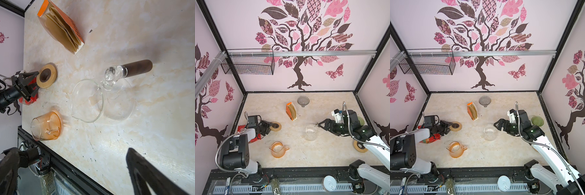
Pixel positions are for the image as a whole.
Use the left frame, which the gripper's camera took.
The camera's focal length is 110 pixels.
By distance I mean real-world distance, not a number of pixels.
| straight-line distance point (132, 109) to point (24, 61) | 66.7 centimetres |
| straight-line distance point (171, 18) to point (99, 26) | 15.7 centimetres |
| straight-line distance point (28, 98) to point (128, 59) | 39.4 centimetres |
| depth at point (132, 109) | 27.1 centimetres |
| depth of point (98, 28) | 31.2 centimetres |
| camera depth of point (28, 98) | 41.0 centimetres |
